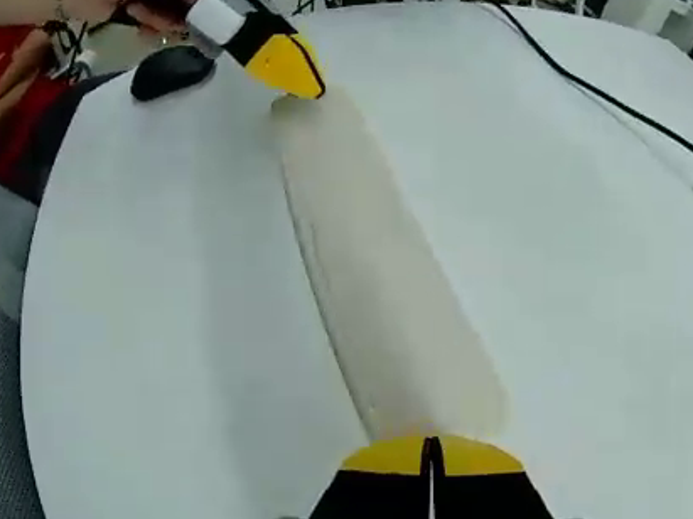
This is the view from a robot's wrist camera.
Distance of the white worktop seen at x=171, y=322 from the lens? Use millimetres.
The depth is 182 mm.
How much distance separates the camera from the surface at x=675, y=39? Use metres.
Approximately 1.916 m.
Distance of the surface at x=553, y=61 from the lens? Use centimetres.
It's 30.5 cm away.
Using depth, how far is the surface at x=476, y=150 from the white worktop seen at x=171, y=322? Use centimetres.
It's about 22.6 cm.
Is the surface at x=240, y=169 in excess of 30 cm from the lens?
no
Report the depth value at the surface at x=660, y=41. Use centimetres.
I'd say 46.2 cm.
